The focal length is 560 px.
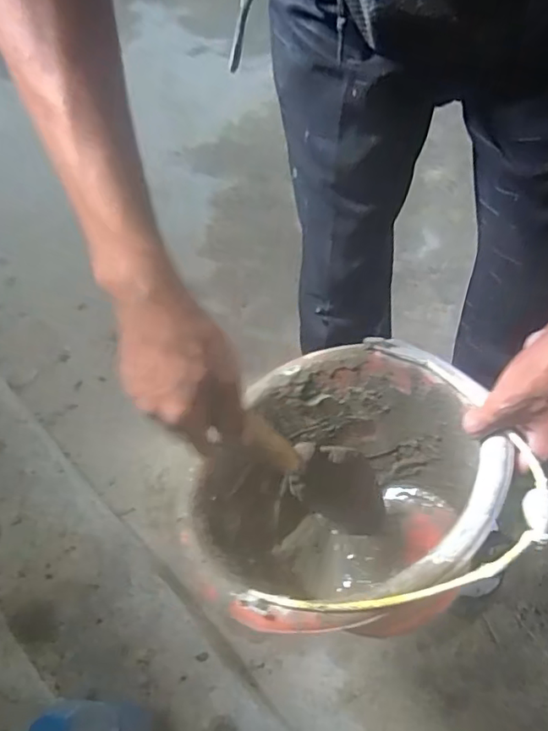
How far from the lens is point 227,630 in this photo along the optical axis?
83.0 centimetres

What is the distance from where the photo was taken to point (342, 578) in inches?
23.43

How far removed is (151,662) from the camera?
720mm

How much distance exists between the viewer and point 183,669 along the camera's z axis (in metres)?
0.71

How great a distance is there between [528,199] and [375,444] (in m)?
0.29

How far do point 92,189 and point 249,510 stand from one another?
32.0cm

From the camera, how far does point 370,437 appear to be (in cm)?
60.3

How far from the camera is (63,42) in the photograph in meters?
0.37

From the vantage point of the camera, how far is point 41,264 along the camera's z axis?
150.4 centimetres

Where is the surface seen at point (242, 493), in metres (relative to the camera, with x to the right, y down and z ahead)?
(-0.031, 0.135, 0.567)

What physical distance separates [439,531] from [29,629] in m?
0.59

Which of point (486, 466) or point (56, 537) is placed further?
point (56, 537)

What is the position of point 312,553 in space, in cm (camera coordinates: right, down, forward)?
(4.3, 21.6, 60.5)

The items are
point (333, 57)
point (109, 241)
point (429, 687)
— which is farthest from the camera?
point (429, 687)

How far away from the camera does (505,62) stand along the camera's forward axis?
0.56 meters

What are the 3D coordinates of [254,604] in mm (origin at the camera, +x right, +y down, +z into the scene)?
(-15, 179, 395)

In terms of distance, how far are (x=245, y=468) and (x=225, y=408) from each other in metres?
0.17

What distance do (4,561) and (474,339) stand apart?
74.3 cm

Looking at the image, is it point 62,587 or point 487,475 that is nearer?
point 487,475

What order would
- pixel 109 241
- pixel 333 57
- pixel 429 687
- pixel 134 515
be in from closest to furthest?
1. pixel 109 241
2. pixel 333 57
3. pixel 429 687
4. pixel 134 515

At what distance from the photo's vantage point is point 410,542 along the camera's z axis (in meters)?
0.59

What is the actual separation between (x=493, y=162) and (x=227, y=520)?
17.40 inches

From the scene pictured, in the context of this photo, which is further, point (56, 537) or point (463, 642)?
point (56, 537)
